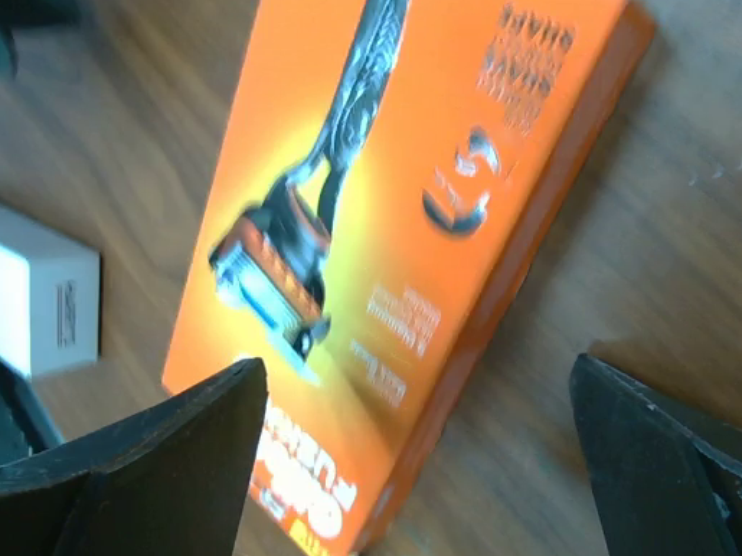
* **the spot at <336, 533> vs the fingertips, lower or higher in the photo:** lower
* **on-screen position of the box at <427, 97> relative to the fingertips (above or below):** above
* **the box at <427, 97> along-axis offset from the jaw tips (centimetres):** 4
